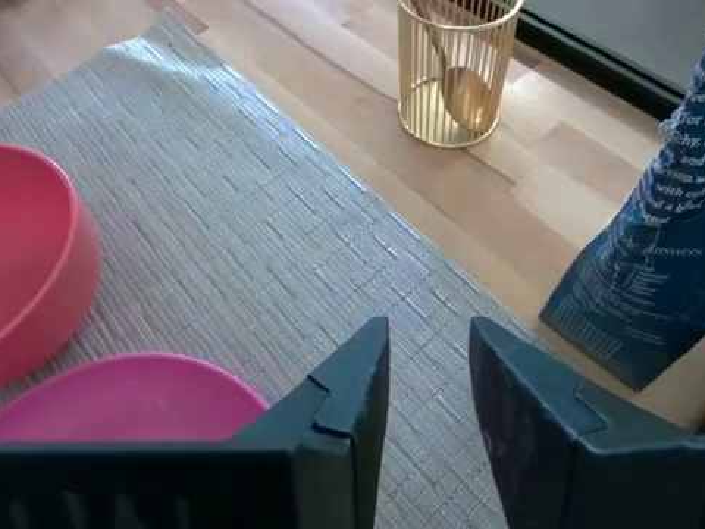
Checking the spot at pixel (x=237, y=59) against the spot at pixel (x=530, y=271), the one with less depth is the spot at pixel (x=530, y=271).
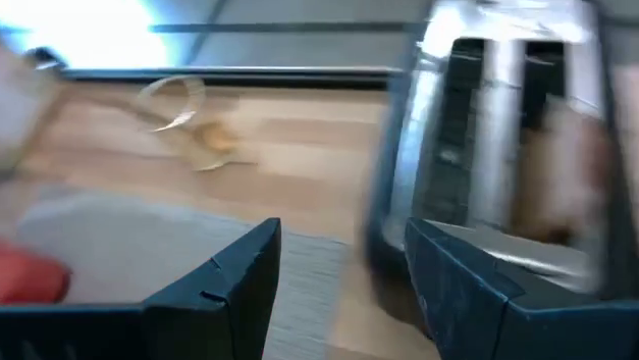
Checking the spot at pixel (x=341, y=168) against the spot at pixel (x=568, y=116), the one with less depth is the spot at pixel (x=568, y=116).
